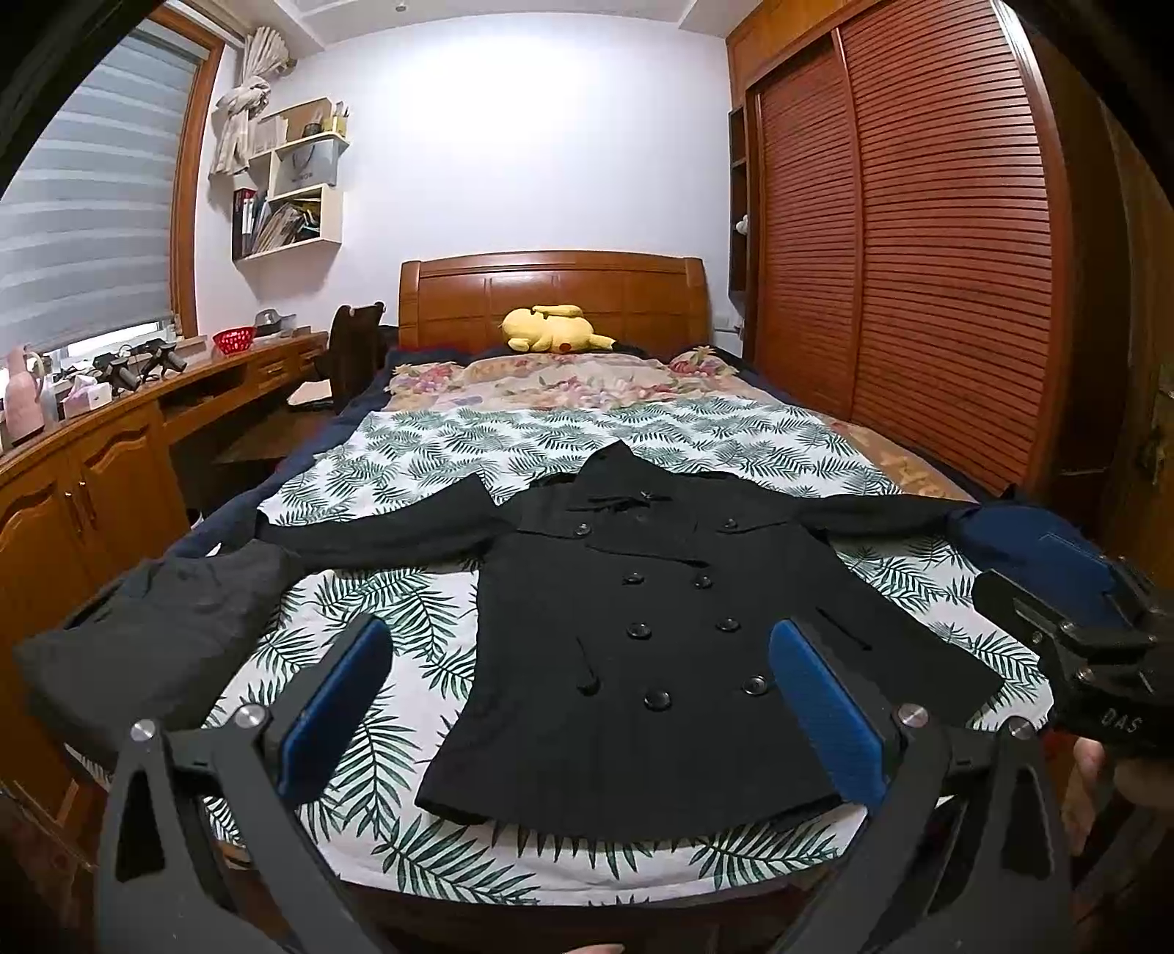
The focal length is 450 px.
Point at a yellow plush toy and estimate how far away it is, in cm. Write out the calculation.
Pixel: (560, 329)
Endpoints: (502, 329), (592, 329)
Size in the image = 592 - 502 = 90 px
Real size ≈ 37.7 cm
Depth = focal length · real size / size in the image = 450 · 37.7 / 90 = 188.5 cm
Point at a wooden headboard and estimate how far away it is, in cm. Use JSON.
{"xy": [650, 303], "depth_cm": 197.4}
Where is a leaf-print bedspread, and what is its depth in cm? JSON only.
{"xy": [368, 829], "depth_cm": 20.9}
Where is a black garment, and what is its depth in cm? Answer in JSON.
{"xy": [625, 710], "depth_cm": 32.2}
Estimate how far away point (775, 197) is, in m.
1.400
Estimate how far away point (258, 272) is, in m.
1.680
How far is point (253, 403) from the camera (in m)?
1.375
